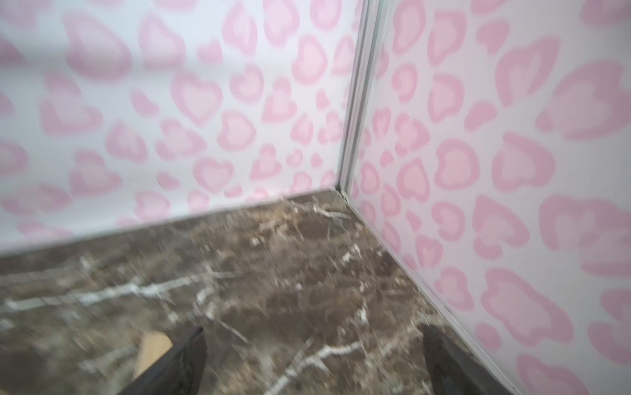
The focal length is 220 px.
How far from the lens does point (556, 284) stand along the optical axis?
24.6 centimetres

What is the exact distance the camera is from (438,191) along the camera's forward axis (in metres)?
0.36

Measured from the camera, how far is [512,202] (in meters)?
0.27

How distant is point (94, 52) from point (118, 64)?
2.4 cm

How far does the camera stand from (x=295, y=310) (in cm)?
29.5

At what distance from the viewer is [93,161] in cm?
34.4

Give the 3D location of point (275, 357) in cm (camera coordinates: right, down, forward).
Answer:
(-4.2, 16.9, 25.0)

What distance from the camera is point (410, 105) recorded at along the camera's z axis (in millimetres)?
377

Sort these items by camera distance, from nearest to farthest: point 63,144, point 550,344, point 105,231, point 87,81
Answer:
1. point 550,344
2. point 87,81
3. point 63,144
4. point 105,231

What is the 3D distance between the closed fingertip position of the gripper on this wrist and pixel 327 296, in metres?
0.23

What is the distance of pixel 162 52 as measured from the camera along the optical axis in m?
0.32

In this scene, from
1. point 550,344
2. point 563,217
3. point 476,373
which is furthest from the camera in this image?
point 550,344

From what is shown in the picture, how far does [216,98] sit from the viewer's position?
0.37m

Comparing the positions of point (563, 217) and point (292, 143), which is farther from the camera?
point (292, 143)

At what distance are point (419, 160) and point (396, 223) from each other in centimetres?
12.9

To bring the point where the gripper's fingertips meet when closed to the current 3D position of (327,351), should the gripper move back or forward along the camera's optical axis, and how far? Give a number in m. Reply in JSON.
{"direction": "forward", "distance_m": 0.165}

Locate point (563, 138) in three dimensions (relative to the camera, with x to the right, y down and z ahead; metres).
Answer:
(0.253, -0.057, 0.222)

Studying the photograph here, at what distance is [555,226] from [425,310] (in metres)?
0.17

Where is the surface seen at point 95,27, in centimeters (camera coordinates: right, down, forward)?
(-27.4, -20.0, 27.8)

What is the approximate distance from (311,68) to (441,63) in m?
0.21

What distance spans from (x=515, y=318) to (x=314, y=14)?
510mm

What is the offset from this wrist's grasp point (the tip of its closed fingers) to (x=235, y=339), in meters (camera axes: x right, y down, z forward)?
(-0.097, 0.105, 0.167)

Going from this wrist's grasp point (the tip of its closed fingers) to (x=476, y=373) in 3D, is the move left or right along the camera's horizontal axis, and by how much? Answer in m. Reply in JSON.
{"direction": "right", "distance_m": 0.043}

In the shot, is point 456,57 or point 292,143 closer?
point 456,57

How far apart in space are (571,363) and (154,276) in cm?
52.2

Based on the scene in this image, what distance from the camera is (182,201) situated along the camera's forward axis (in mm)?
435

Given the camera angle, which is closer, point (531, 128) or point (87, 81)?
point (531, 128)
